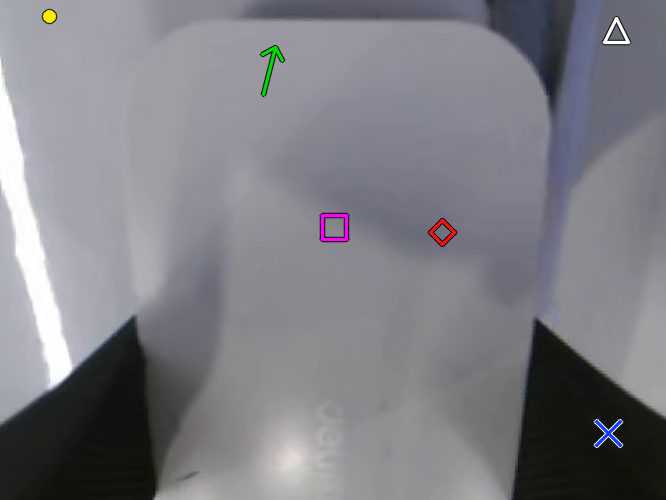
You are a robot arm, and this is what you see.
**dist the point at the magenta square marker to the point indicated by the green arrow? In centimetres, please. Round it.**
3

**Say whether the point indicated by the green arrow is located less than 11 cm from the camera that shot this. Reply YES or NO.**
YES.

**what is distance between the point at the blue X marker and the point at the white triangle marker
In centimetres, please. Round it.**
8

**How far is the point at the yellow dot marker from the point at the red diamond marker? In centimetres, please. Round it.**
8

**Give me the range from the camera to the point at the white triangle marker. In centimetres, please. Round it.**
12

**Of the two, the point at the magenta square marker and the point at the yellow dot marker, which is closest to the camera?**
point at the magenta square marker

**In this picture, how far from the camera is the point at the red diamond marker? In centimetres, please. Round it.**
9

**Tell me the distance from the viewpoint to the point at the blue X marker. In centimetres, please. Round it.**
8

